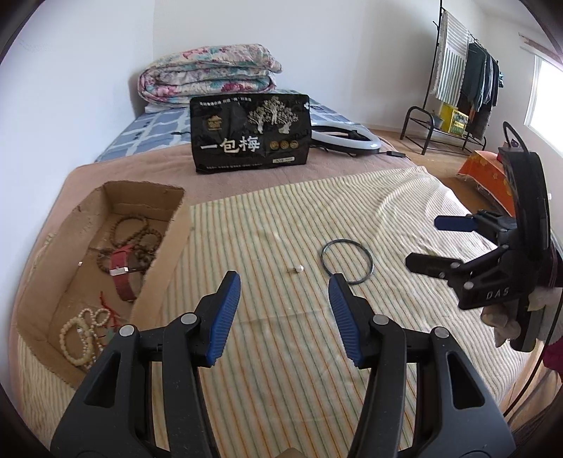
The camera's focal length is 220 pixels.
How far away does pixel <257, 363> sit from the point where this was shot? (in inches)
6.7
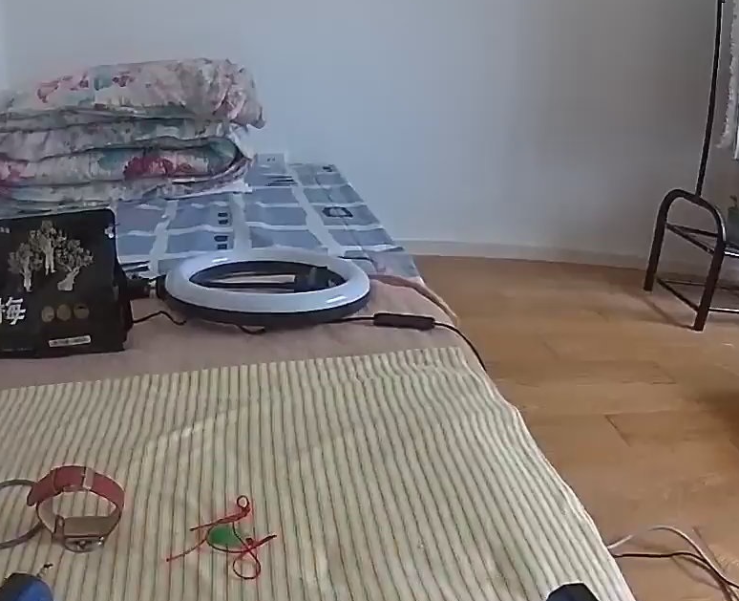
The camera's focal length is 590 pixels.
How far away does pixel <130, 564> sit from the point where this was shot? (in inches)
12.6
